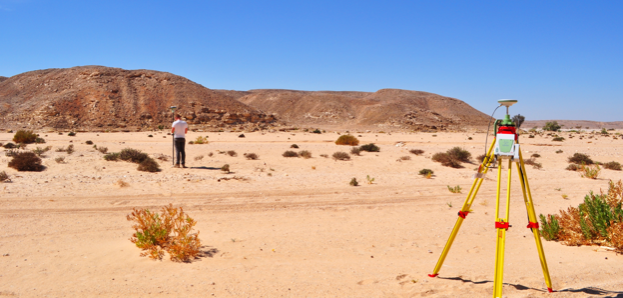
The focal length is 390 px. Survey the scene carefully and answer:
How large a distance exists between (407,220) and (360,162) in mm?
8909

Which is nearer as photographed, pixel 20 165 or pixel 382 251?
pixel 382 251

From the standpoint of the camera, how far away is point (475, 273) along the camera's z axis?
4.85m

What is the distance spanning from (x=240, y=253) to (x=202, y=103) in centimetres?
6061

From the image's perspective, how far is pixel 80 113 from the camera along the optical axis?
56.1 meters

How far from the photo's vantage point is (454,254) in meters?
5.72

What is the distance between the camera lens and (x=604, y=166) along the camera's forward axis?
1638 centimetres

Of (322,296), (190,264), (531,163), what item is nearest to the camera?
(322,296)

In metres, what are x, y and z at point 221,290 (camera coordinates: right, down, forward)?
(-1.00, 1.56, 4.32)

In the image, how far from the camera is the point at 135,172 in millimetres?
12547

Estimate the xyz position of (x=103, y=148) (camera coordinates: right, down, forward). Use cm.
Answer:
(-1018, -2, 1917)

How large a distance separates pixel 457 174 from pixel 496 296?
1116 centimetres

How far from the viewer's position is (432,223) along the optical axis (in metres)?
7.59

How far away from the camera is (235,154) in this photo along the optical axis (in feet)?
59.6

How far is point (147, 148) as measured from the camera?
73.1 ft

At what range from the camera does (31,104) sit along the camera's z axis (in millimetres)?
58688

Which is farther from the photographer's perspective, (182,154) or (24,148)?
(24,148)

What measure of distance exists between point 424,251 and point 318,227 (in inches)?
79.1

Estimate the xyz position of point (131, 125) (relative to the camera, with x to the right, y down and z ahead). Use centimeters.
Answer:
(-2481, -323, 5397)

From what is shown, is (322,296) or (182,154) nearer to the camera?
(322,296)

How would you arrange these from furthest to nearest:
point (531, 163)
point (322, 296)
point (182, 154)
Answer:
1. point (531, 163)
2. point (182, 154)
3. point (322, 296)

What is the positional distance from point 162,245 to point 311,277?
2241 mm

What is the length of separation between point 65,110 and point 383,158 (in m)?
54.5
